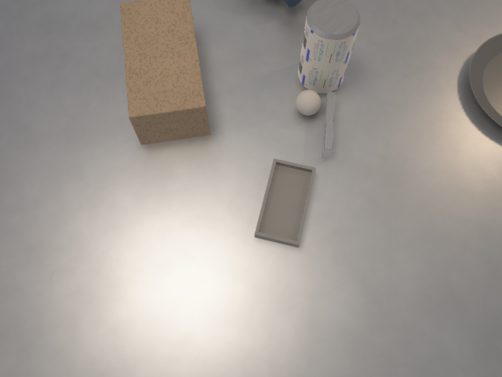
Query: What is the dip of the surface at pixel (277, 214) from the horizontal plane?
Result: 0°
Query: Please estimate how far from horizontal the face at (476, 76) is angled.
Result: 28°
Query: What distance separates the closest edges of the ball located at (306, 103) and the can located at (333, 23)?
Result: 0.4 inches
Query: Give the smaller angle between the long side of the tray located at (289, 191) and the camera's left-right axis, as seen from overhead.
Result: 76°
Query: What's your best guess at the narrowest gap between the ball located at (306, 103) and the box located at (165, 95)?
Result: 4.8 inches
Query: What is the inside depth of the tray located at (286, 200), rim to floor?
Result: 0.3 inches
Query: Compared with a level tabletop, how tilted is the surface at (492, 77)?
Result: 0°
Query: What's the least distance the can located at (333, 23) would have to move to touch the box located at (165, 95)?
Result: 5.4 inches
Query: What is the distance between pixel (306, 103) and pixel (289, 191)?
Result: 4.8 inches
